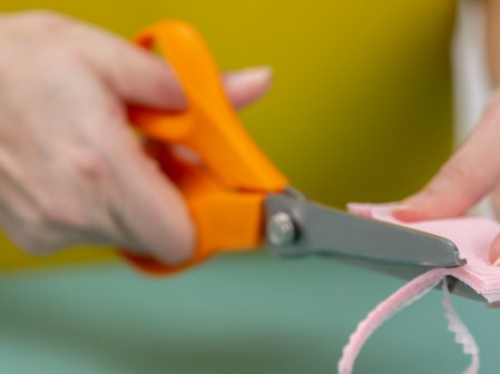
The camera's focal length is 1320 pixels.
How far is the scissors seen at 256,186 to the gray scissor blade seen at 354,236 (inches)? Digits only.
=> 3
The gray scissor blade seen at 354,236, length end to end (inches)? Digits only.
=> 3
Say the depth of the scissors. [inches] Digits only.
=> 23
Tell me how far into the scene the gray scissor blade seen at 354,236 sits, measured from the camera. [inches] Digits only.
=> 21
